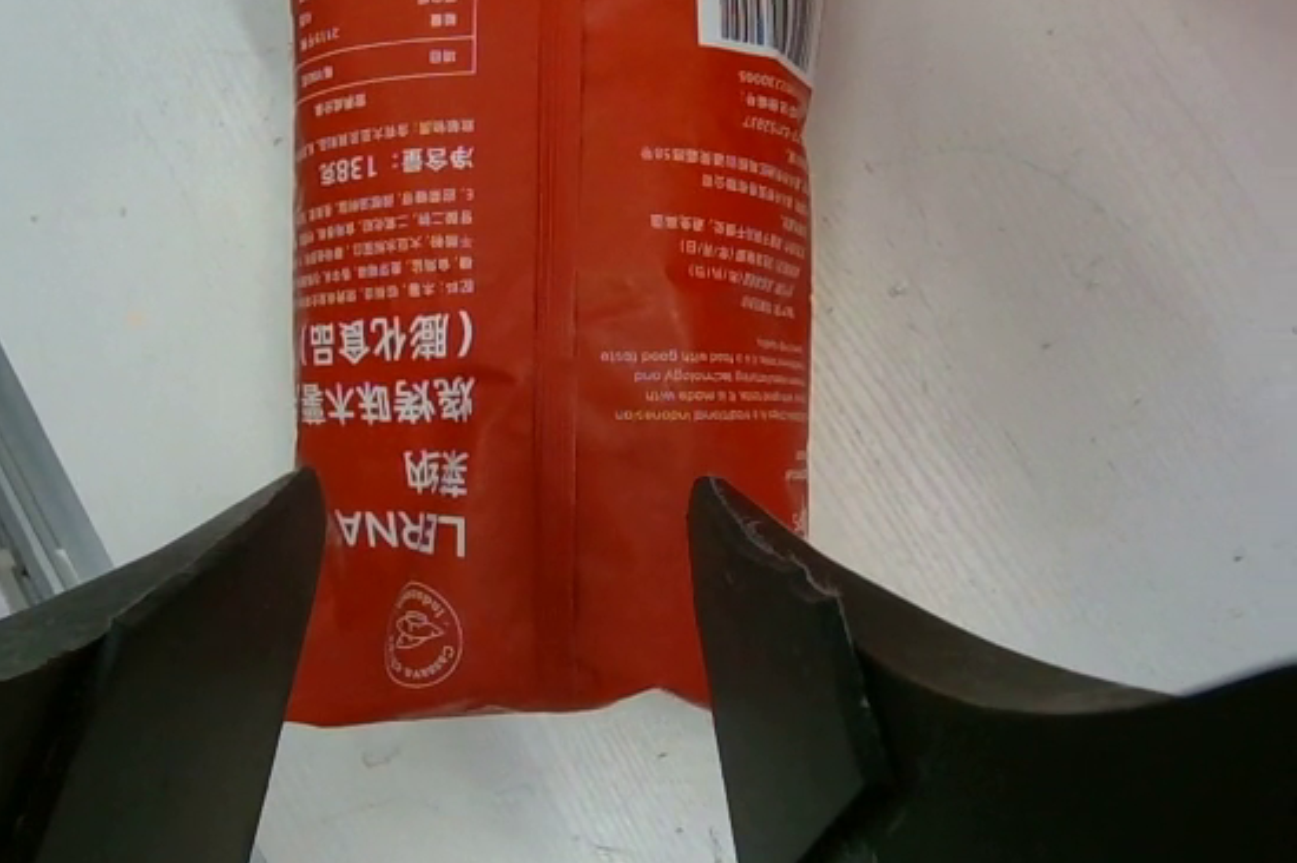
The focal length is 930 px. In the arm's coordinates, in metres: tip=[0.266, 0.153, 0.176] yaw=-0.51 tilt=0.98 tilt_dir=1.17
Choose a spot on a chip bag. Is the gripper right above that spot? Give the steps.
Chip bag: pixel (555, 76)
Going straight down, the gripper lands at: (561, 490)
Gap right in the image ≈ -0.002 m
Gap up in the image ≈ 0.100 m
Image right, in the arm's axes = (cos(yaw), sin(yaw)) = (cos(-0.51), sin(-0.51)) = (0.873, -0.488)
Image up, in the arm's axes = (-sin(yaw), cos(yaw)) = (0.488, 0.873)
Move = gap right · image right + gap up · image up = -0.002 · (0.873, -0.488) + 0.100 · (0.488, 0.873) = (0.047, 0.088) m
New position = tip + move = (0.266, 0.153) + (0.047, 0.088) = (0.313, 0.241) m
Distance to move = √(0.047² + 0.088²) = 0.100 m
Lined up (within 0.02 m)? 0.100 ≥ 0.02, so no
